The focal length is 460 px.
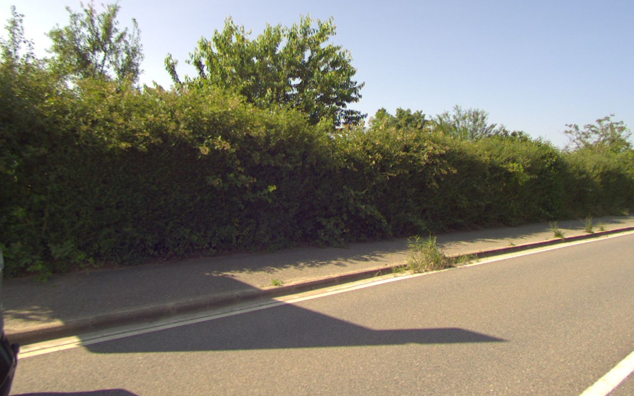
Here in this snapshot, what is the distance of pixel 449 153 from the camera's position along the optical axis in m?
15.0

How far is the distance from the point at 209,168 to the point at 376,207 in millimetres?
4586

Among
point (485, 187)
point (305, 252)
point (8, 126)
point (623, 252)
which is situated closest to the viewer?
point (8, 126)

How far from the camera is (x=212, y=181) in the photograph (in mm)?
8460

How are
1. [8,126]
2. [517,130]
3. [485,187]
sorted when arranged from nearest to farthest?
[8,126] → [485,187] → [517,130]

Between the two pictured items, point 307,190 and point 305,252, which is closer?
point 305,252

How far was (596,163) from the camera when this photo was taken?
24888 mm

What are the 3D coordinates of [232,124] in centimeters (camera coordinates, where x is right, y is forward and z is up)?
(-168, 912, 142)

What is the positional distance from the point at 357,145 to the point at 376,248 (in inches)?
101

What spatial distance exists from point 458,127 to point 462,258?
1232 centimetres

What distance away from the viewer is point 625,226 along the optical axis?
1956cm

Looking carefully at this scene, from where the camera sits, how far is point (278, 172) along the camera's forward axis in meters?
10.1

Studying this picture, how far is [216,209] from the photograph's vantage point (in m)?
9.01

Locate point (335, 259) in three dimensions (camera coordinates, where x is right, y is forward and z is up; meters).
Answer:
(0.34, 9.14, -1.15)

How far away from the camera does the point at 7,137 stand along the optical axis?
21.2ft

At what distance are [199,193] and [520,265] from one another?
259 inches

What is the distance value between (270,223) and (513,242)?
22.3 ft

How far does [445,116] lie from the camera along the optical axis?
22.3m

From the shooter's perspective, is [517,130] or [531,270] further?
[517,130]

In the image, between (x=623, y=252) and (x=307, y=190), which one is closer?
(x=307, y=190)

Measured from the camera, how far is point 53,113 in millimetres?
7144

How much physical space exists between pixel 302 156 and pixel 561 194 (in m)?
15.1

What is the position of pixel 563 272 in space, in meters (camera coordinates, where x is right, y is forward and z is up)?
(4.46, 8.99, -1.30)
